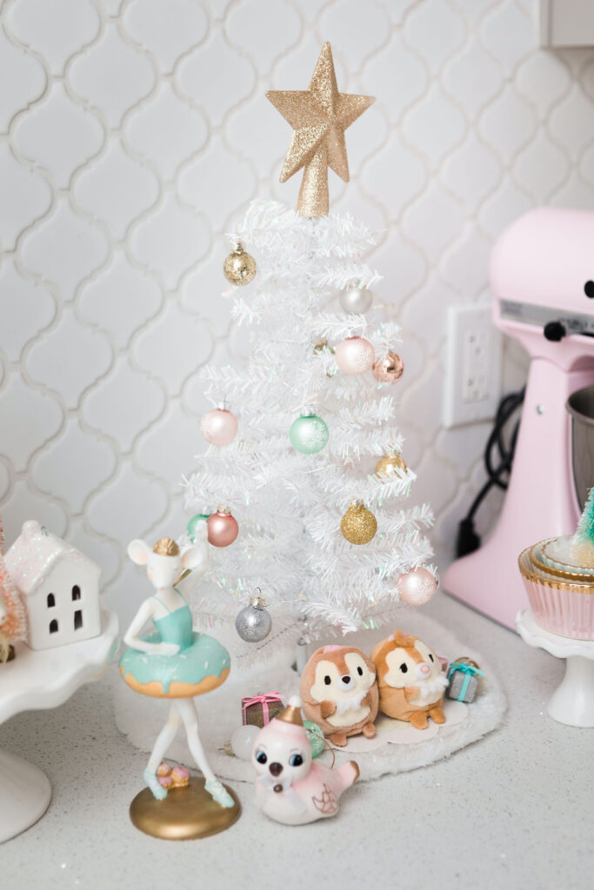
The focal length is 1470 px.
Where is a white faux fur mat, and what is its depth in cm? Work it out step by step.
Pixel: (286, 683)
Edge pixels: (117, 718), (505, 702)
Apparent size = √((505 - 117)² + (718 - 702)²) = 388 px
Actual size ≈ 30.9 cm
Distance = focal length · actual size / apparent size = 1470 · 30.9 / 388 = 117.1 cm
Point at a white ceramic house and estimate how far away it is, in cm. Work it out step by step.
Pixel: (54, 587)
Edge pixels: (28, 522), (76, 641)
Apparent size = √((76 - 28)² + (641 - 522)²) = 128 px
Actual size ≈ 9.1 cm
Distance = focal length · actual size / apparent size = 1470 · 9.1 / 128 = 104.5 cm
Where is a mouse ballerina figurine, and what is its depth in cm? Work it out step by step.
Pixel: (173, 655)
Edge pixels: (164, 538), (164, 796)
Apparent size = 796 - 538 = 258 px
Actual size ≈ 18.1 cm
Distance = focal length · actual size / apparent size = 1470 · 18.1 / 258 = 103.1 cm
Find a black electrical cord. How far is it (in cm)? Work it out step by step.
Pixel: (491, 469)
Edge pixels: (463, 554), (523, 387)
Apparent size = √((523 - 463)² + (554 - 387)²) = 177 px
Actual size ≈ 17.4 cm
Distance = focal length · actual size / apparent size = 1470 · 17.4 / 177 = 144.5 cm
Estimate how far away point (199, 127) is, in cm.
121.7
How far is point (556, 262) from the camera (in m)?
1.243
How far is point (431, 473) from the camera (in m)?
1.421
